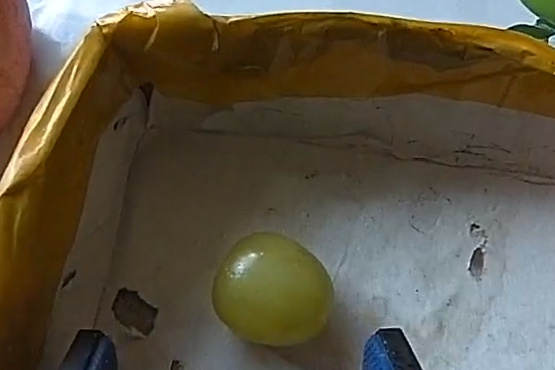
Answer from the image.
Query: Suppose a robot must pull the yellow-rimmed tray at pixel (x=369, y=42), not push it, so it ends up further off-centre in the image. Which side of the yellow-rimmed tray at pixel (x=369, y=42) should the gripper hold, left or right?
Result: right
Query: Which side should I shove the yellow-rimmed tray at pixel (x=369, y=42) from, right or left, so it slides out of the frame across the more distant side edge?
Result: right
